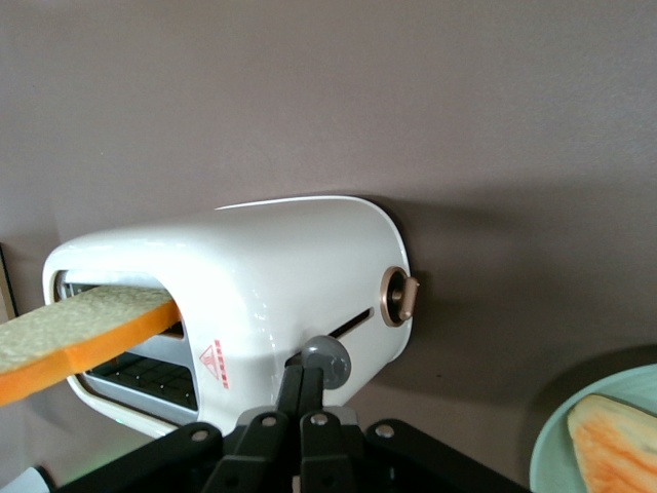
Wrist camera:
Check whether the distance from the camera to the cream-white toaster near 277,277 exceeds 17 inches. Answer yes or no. No
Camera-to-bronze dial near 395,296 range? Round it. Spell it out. Ten inches
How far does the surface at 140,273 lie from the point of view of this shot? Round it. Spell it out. Eight inches
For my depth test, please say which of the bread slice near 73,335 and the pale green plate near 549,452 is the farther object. The pale green plate
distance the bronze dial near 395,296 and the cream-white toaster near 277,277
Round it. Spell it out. Four inches
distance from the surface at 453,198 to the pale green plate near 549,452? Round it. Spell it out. Seven inches
